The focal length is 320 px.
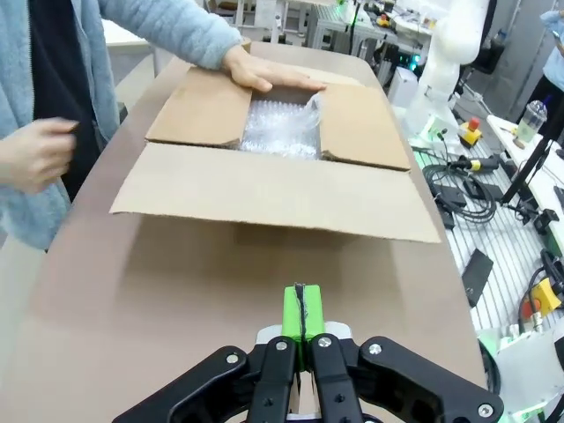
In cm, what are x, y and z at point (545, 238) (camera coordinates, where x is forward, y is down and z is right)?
(72.9, 7.0, 80.6)

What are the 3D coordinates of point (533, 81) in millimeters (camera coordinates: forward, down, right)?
(2502, -1492, 2821)

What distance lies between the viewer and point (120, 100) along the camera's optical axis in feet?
7.340

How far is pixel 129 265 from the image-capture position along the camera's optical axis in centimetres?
37.0

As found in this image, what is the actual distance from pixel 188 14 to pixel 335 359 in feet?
1.901

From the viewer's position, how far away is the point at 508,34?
2.806 m

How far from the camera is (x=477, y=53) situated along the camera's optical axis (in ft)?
2.139

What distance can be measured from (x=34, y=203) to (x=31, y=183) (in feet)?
0.426

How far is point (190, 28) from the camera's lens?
0.479 meters

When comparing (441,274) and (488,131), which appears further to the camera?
(488,131)

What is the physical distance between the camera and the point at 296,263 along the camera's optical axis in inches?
16.11

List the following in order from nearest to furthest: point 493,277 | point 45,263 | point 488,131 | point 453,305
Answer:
point 45,263
point 453,305
point 493,277
point 488,131

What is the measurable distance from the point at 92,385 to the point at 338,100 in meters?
0.538

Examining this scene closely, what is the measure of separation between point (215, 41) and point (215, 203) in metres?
0.359

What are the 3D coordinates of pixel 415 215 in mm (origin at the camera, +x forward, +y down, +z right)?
(334, 0, 151)

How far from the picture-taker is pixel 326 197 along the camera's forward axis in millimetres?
333

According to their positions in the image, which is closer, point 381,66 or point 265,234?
point 265,234

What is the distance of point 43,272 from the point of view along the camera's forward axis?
1.104 feet

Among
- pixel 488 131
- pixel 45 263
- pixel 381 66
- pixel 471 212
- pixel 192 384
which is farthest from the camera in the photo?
pixel 488 131

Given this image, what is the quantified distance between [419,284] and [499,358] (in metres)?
0.270

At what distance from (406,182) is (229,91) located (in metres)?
0.309

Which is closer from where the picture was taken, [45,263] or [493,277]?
[45,263]

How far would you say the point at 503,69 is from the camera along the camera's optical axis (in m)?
3.030
